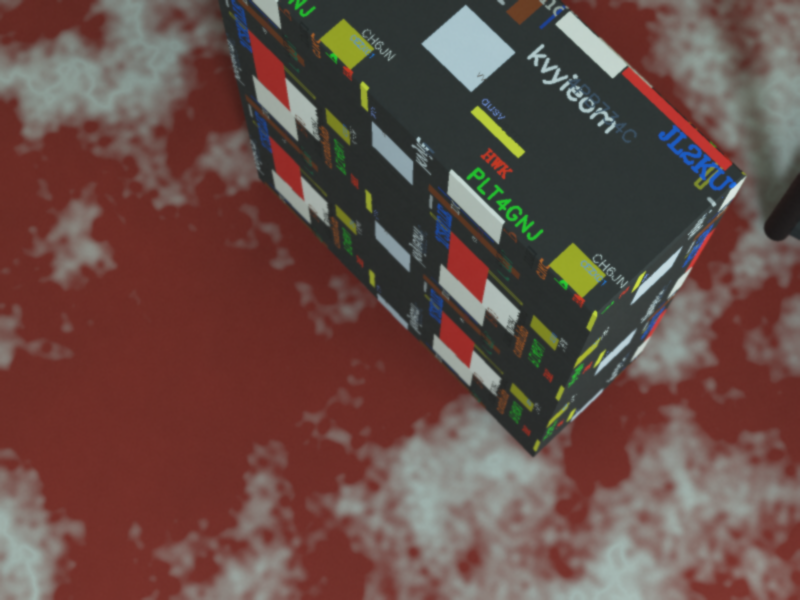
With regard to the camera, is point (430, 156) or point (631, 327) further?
point (631, 327)

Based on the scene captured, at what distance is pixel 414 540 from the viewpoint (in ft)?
2.123

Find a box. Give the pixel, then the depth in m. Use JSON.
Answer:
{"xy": [484, 183], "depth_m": 0.460}

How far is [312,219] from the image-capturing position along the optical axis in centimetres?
66.0

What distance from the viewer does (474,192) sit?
1.506ft

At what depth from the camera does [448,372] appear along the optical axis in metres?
0.665

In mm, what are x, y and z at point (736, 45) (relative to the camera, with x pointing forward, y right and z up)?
(704, 142, 108)

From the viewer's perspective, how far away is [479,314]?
0.554 metres

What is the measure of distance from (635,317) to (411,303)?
11.8 cm

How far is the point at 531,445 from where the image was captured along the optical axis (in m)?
0.640

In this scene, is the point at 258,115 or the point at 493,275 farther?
the point at 258,115

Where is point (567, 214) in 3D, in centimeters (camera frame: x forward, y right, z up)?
(45.7, 4.6, 2.3)

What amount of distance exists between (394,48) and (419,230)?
82 mm

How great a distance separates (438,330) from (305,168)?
79mm

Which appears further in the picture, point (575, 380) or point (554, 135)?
point (575, 380)

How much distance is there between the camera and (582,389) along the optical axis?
23.13 inches

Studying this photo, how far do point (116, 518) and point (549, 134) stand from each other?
27.3 centimetres

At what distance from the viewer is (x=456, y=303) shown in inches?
22.38
